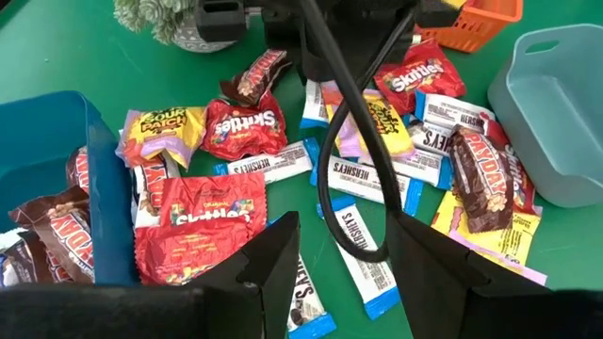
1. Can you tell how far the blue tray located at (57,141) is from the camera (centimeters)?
25.6cm
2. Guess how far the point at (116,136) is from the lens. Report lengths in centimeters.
28.2cm
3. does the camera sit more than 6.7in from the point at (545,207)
yes
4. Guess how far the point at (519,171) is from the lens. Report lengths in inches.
10.7in
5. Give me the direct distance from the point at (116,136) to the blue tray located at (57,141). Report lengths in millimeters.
44mm
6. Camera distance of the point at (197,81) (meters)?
0.307m
